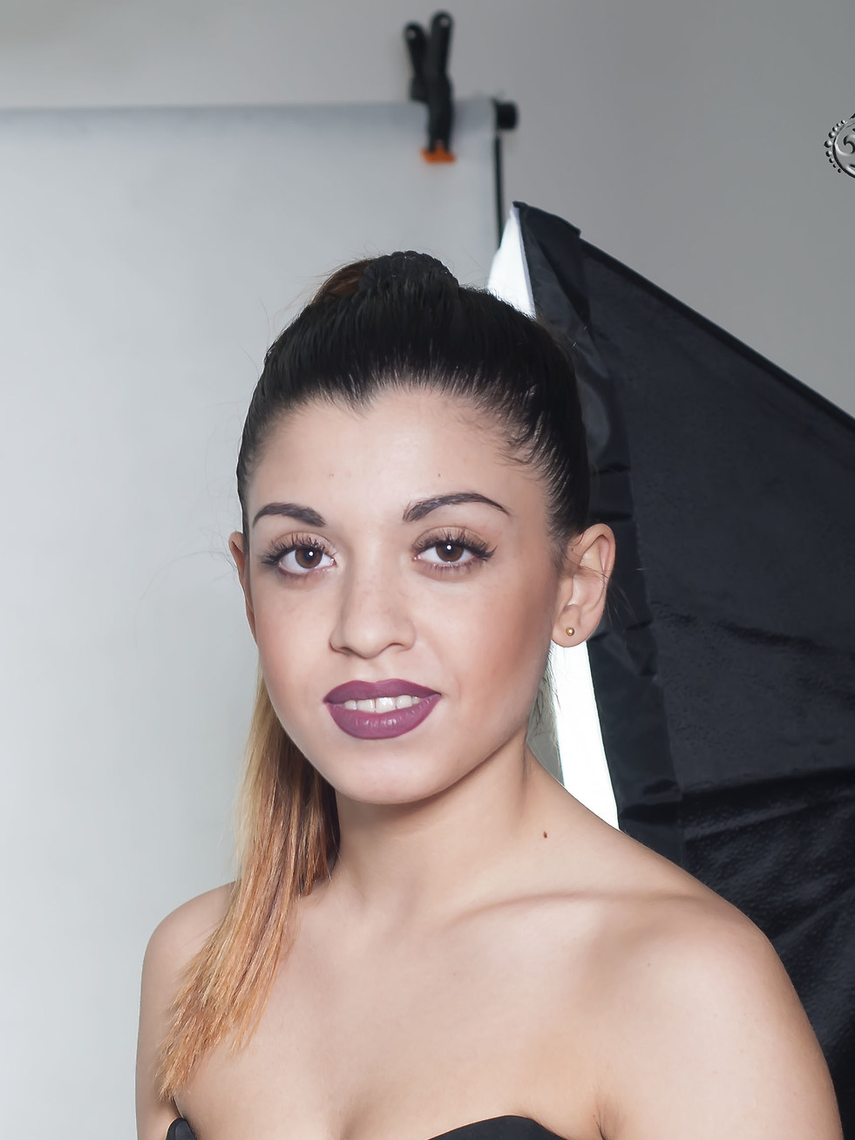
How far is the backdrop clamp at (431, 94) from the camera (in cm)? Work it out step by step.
Opposite edges: (436, 12), (438, 162)
Actual size ~ 12.4 cm
Size in pixels = sqrt((438 - 436)**2 + (162 - 12)**2) = 150 px
Focal length ~ 4360 px
Depth = focal length * actual size / size in pixels = 4360 * 12.4 / 150 = 360.4 cm
